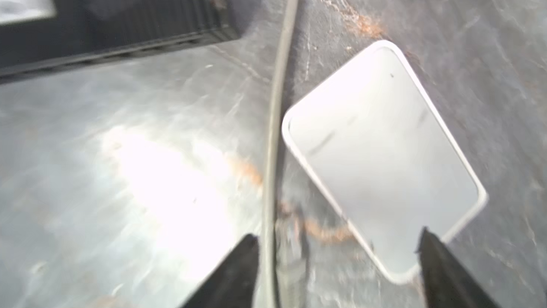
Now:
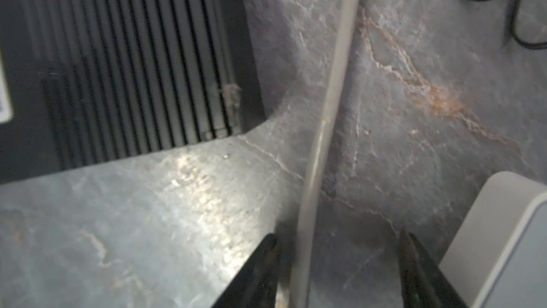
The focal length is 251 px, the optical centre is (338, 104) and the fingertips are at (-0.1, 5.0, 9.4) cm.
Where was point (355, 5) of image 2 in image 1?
out of view
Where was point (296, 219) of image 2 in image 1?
[265, 113]
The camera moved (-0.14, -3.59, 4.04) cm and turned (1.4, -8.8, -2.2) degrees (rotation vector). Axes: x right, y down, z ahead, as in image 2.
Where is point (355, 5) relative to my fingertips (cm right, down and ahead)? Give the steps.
In image 1: out of view, so can't triangulate
Depth ≈ 9.2 cm
Right of the camera ≈ 0.6 cm
Down from the camera ≈ -3.4 cm
From the fingertips = (right, down, depth) − fingertips = (0.6, -3.4, 9.2) − (-0.1, 5.0, 9.4) = (0.7, -8.4, -0.2) cm
Would closing now pinch that exact spot? no
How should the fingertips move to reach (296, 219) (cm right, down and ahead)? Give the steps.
In image 1: (265, 113)
Lens distortion: small
Without the rotation = (265, 113) rotated by (-1.4, 8.8, 2.2) degrees = (305, 117)
Parallax in y = 117 − 219 = -102 px
Pixels from centre = 117 − 104 = 13 px
Depth = (focal length × move down − pixels from centre × move ahead) / parallax = (251 × (-3.59) − 13 × 4.04) / (-102) = (-901.09 − 52.52) / (-102) = -953.61 / (-102) = 9.3 cm
Right of the camera ≈ -1.6 cm
Down from the camera ≈ 4.0 cm
From the fingertips = (right, down, depth) − fingertips = (-1.6, 4.0, 9.3) − (-0.1, 5.0, 9.4) = (-1.5, -1.0, -0.1) cm
Would closing now pinch that exact spot? yes
